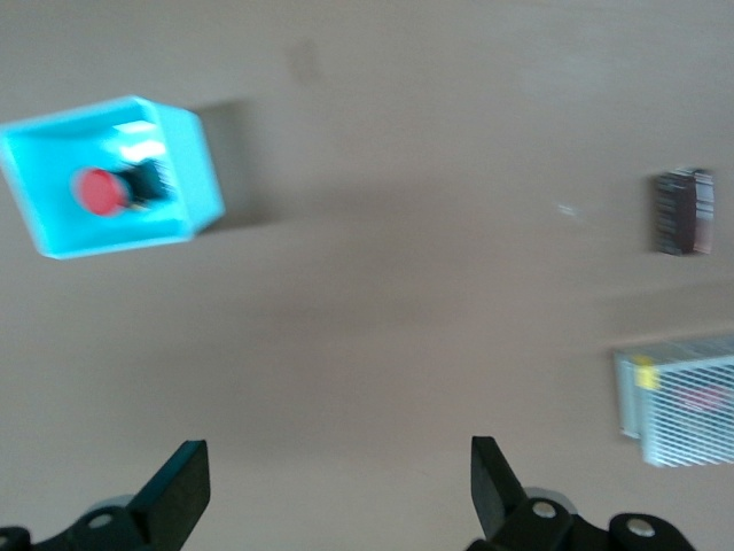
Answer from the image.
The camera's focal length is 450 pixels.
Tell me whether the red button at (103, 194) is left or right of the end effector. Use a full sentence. Horizontally, the red button at (103, 194) is offset from the gripper to the left.
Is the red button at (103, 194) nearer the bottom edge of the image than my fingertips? No.
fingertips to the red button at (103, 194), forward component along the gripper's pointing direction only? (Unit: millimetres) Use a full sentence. Looking down the gripper's axis, the fingertips are behind the red button at (103, 194) by 197 mm.
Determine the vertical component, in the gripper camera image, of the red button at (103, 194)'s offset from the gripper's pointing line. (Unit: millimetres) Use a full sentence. In the gripper frame, the vertical correction needed to align with the red button at (103, 194) is 114 mm up.
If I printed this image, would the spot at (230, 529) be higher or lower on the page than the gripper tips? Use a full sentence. In the image, the spot at (230, 529) appears lower than the gripper tips.
